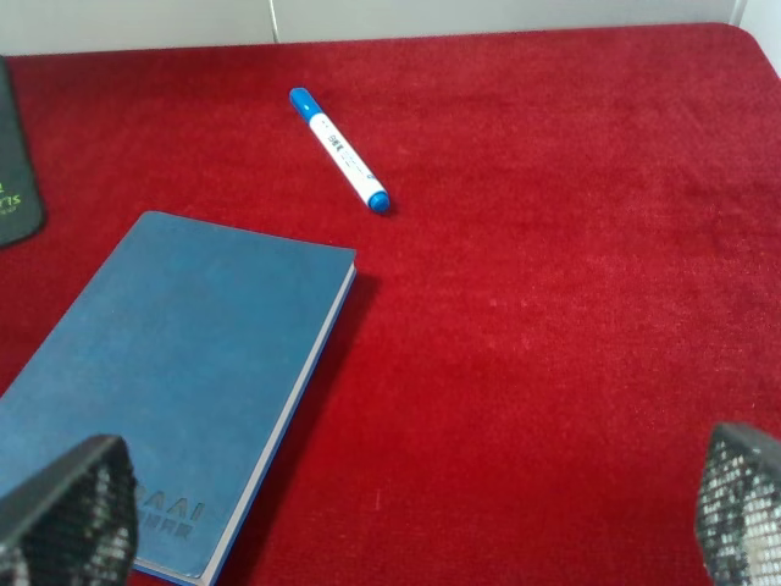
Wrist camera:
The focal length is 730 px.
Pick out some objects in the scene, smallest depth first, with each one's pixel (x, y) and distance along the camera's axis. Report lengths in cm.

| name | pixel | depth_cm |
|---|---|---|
| blue notebook | [197, 344] | 42.3 |
| blue and white marker | [370, 191] | 50.4 |

